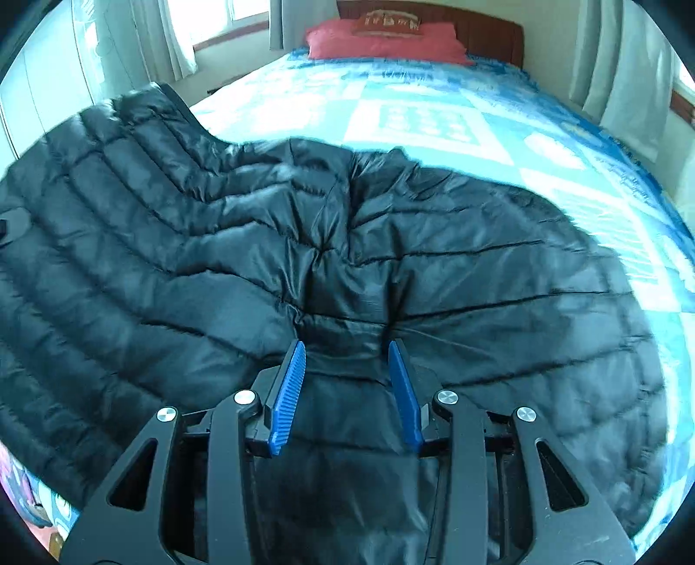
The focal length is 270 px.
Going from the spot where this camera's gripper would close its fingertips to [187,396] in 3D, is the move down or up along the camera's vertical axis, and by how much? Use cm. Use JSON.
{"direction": "down", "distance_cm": 1.9}

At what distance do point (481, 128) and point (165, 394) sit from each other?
0.524 metres

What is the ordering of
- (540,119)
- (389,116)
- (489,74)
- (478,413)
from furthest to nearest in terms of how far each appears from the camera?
(489,74)
(540,119)
(389,116)
(478,413)

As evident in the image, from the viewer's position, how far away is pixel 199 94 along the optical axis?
1523 millimetres

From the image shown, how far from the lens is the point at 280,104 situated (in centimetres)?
47.6

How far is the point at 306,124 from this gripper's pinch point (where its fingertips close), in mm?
389

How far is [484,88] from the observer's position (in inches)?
22.72

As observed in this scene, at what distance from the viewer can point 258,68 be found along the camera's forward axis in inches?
53.85

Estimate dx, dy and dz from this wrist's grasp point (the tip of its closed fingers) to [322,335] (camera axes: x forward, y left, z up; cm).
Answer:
(1.7, 1.5, 0.6)

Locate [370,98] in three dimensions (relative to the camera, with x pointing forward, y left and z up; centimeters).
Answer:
(46.4, -4.7, 38.2)

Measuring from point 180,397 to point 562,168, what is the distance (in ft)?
1.736

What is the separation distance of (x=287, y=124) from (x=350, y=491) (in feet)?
1.560

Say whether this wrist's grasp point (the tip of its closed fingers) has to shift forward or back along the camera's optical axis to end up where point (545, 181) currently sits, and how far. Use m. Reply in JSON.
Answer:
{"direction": "forward", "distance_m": 0.145}

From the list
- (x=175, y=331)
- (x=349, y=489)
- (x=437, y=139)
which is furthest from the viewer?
(x=437, y=139)

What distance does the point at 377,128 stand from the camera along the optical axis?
0.354 metres

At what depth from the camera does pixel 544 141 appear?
0.355 metres

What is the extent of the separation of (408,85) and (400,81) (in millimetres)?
48

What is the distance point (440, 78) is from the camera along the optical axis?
1.993ft

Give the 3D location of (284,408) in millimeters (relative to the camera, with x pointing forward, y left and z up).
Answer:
(77, 20, -41)

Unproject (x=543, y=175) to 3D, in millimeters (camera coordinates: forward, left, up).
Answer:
(284, -279, 150)

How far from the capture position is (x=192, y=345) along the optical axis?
0.388 ft

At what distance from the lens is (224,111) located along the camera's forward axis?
522 millimetres

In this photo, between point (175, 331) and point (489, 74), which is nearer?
point (175, 331)

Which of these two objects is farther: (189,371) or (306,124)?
(306,124)

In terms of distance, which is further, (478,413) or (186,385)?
(186,385)

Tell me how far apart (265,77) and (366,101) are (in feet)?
2.196

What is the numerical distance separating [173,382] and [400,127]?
1.354 feet
